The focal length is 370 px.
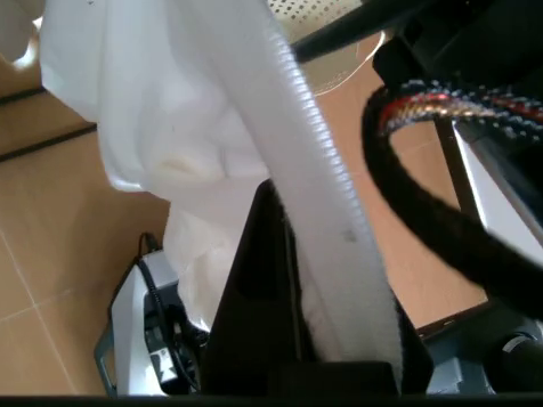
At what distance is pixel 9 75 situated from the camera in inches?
43.45

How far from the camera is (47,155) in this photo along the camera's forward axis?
3.724ft

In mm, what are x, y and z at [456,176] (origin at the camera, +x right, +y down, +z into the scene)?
(760, -114, 1540)

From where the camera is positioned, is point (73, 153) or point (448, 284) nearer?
point (73, 153)

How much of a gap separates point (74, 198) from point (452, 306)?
149.3cm

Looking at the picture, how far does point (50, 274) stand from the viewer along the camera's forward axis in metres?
1.131

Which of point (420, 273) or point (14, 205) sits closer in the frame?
point (14, 205)

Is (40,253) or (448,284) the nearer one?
(40,253)

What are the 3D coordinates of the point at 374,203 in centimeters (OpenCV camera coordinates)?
(40.2, -0.2, 146.7)

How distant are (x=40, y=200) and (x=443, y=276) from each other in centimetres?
151.4

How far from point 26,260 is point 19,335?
0.736 feet

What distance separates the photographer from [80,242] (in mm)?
1160

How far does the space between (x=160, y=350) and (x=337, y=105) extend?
104.0 centimetres

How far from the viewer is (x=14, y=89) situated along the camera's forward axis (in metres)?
1.107

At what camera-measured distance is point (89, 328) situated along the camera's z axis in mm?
1154

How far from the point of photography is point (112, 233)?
1.188 metres

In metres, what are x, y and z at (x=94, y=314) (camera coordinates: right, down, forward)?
(-0.559, 0.348, 1.161)

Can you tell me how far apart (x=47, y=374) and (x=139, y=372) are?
0.349 m

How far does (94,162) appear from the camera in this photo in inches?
46.15

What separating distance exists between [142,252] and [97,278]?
0.276 metres

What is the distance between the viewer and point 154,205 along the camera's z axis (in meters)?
1.226
